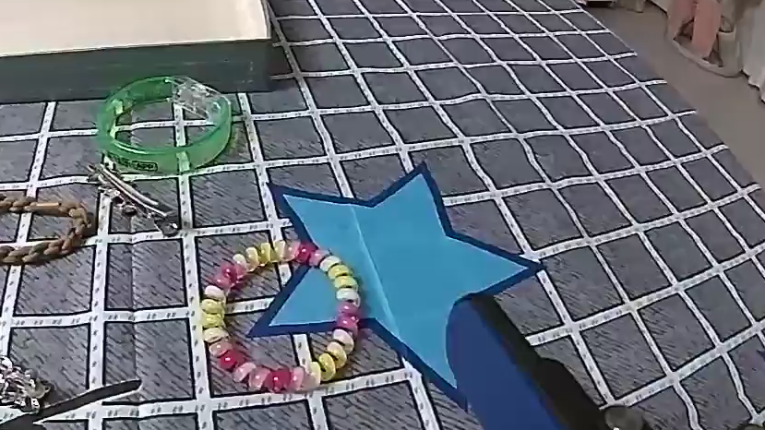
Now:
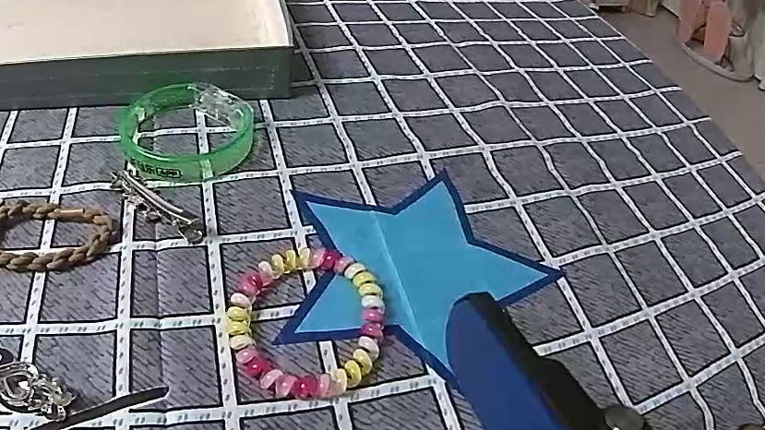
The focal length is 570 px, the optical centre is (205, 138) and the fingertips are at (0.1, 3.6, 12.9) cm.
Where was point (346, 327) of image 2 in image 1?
[321, 320]
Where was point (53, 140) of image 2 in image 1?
[31, 134]
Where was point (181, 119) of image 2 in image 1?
[159, 112]
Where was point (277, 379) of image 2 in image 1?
[250, 372]
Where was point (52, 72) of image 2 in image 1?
[31, 66]
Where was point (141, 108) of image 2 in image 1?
[119, 101]
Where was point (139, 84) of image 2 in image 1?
[118, 78]
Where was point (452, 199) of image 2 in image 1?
[431, 192]
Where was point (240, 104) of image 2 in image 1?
[218, 97]
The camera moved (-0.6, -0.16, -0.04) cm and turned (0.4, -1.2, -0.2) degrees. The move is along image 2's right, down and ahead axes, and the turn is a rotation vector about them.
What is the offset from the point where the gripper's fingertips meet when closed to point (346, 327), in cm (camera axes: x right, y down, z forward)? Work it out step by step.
In image 1: (321, 320)
Lens distortion: too large to triangulate
Estimated depth: about 21.1 cm
Right of the camera: about 5.6 cm
Down from the camera: about 7.5 cm
From the fingertips = (right, down, depth) - fingertips = (5.6, 7.5, 21.1) - (0.1, 3.6, 12.9) = (5.5, 3.9, 8.2) cm
Between the fingers? no
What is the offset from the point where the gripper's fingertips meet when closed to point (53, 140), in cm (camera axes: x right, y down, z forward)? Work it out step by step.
In image 1: (31, 134)
Lens distortion: small
With the camera's turn undone = (31, 134) rotated by (-0.4, 1.2, 0.2) degrees = (44, 137)
Disparity in x = 44 - 53 = -9 px, too small to triangulate
Estimated depth: about 32.2 cm
Right of the camera: about -8.8 cm
Down from the camera: about 0.1 cm
From the fingertips = (right, down, depth) - fingertips = (-8.8, 0.1, 32.2) - (0.1, 3.6, 12.9) = (-8.9, -3.5, 19.3) cm
Between the fingers? no
